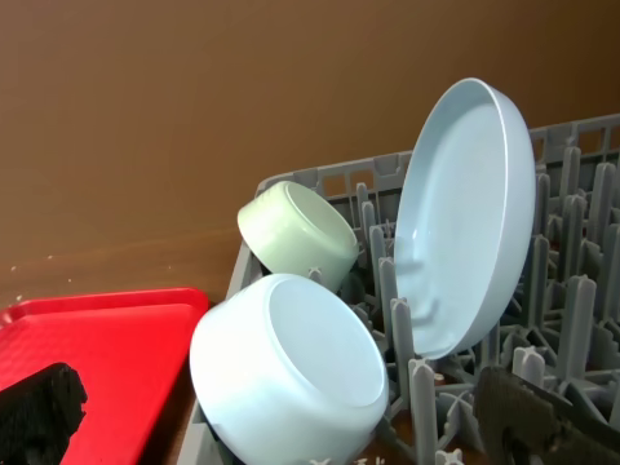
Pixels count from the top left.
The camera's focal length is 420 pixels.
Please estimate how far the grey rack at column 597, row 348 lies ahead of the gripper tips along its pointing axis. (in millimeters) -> about 156 mm
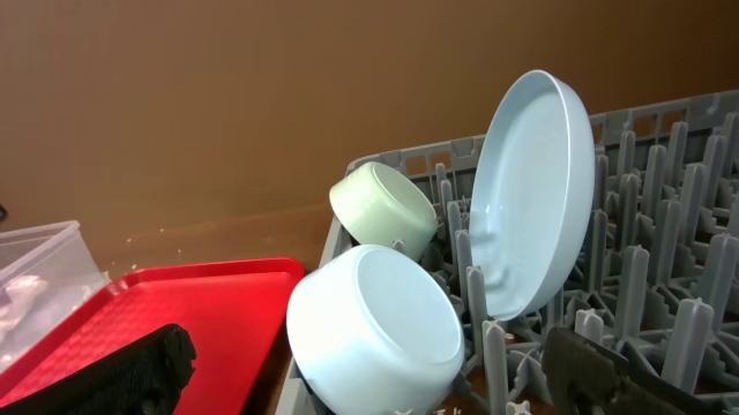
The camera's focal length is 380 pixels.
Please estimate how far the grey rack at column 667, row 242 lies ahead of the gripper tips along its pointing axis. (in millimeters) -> about 189 mm
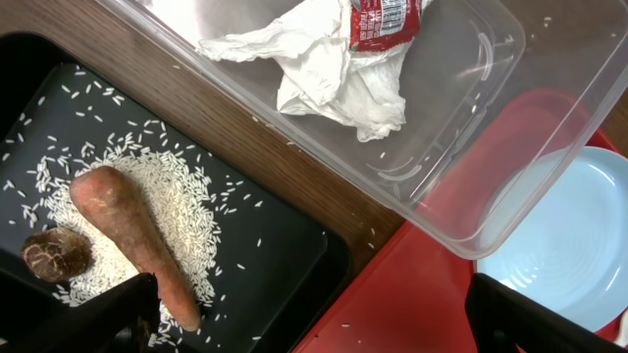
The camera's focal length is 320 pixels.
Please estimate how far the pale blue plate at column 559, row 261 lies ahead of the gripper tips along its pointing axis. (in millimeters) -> about 172 mm
